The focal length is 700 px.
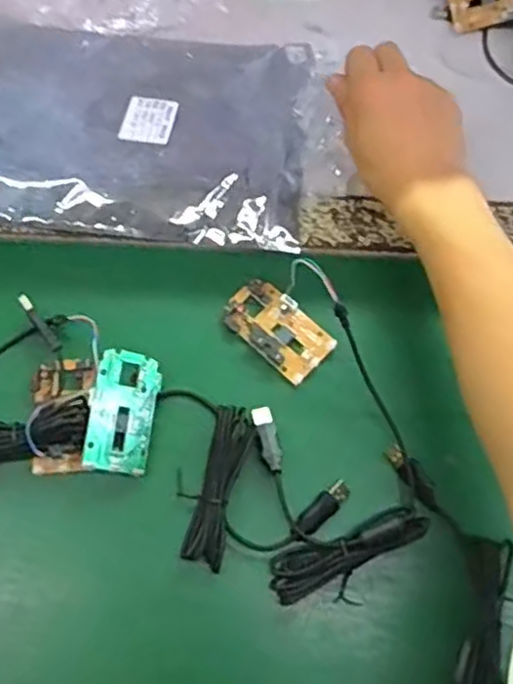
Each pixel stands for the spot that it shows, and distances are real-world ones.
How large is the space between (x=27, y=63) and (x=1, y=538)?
381 millimetres

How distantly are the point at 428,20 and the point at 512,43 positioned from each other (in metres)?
0.077

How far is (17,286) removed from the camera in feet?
1.683

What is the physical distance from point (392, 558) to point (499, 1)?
486 millimetres

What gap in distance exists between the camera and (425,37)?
62.2cm

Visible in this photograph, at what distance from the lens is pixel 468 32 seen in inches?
24.63

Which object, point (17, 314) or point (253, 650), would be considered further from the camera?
point (17, 314)

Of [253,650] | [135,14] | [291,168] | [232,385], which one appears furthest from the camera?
[135,14]

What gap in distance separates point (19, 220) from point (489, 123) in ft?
1.321

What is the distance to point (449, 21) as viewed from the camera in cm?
62.8

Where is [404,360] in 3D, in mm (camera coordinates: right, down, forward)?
(105, 13, 504)

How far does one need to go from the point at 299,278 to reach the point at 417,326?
0.303ft

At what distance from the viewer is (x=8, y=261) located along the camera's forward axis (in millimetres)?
522

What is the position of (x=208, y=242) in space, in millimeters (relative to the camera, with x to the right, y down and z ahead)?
(-37, -77, 531)

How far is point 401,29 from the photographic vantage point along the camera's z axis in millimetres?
625

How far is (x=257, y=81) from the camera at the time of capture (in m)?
0.578

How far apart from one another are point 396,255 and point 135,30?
30.8 centimetres

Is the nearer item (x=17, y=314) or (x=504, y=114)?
(x=17, y=314)

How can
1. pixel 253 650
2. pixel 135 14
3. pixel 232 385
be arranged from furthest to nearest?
pixel 135 14, pixel 232 385, pixel 253 650

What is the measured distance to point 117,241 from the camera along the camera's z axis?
0.530 m

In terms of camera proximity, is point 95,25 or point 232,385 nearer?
point 232,385

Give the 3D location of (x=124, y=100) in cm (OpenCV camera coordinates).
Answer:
(-11.0, -20.2, 56.7)

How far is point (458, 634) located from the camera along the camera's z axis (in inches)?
17.33
